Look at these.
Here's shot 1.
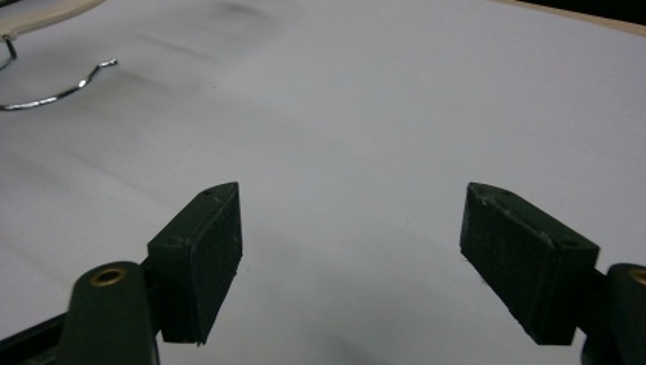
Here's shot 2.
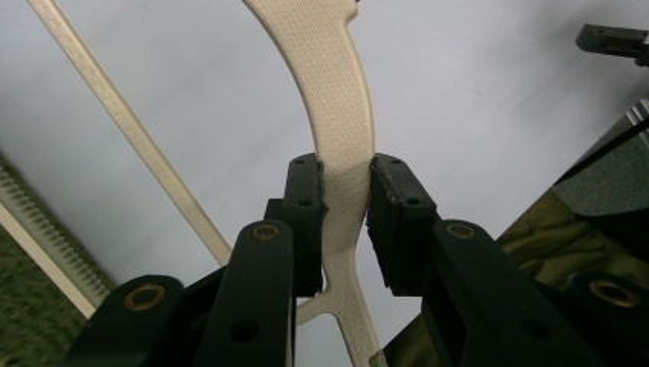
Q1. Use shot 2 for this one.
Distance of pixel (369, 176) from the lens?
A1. 3.7 inches.

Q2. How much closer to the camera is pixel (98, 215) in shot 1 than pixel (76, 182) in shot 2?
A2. 3.1 inches.

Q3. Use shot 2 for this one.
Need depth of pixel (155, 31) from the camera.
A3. 10.4 inches.

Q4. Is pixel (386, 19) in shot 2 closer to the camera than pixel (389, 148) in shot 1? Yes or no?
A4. No.

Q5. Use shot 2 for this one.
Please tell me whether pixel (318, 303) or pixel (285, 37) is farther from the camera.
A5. Pixel (318, 303).

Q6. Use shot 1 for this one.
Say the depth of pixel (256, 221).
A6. 6.9 inches.

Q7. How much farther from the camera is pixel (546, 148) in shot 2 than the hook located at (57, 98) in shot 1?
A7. 3.4 inches.

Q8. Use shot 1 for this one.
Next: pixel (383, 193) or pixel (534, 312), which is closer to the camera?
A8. Pixel (534, 312).

